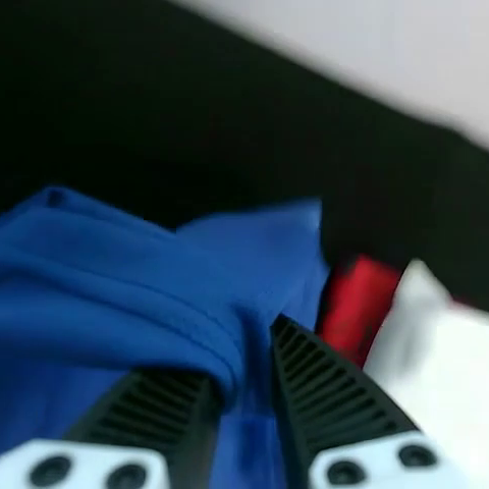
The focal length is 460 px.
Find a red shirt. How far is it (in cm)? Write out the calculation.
Pixel: (356, 300)
Endpoints: (327, 294), (383, 320)
Span in pixels = √((383 - 327)² + (320 - 294)²) = 62 px
Actual span ≈ 3.1 cm
Distance from the camera = focal length · actual span / span in pixels = 460 · 3.1 / 62 = 23.0 cm
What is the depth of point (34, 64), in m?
0.255
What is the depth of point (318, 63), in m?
0.296
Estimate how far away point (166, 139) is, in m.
0.260
